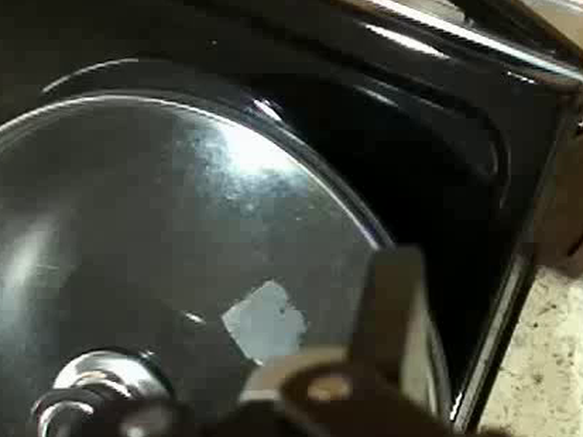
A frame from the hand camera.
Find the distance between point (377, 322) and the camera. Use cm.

about 13.5 cm

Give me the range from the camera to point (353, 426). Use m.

about 0.112 m

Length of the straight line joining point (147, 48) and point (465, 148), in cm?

about 16.0 cm

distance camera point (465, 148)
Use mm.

about 459 mm

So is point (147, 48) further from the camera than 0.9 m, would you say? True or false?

false

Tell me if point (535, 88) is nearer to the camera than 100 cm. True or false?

true

